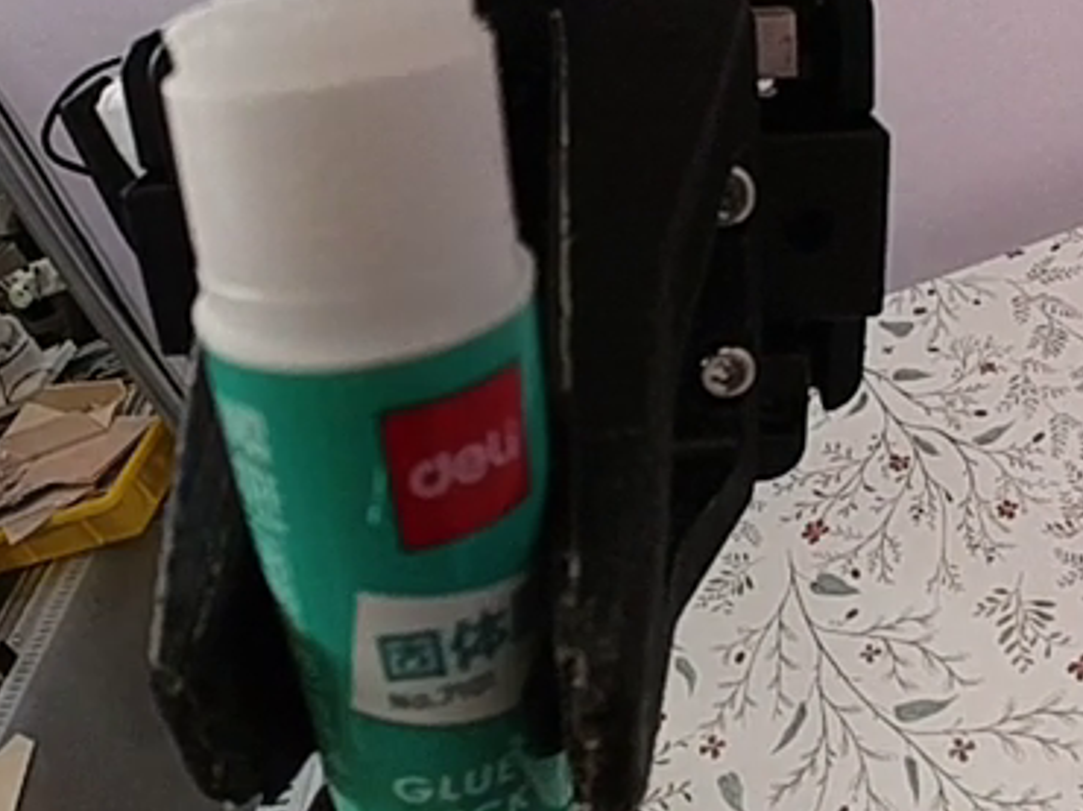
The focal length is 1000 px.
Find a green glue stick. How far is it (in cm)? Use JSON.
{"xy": [329, 98], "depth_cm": 4.6}
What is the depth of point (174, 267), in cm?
13.7
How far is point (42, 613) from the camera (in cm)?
95.7
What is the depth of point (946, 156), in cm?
75.6
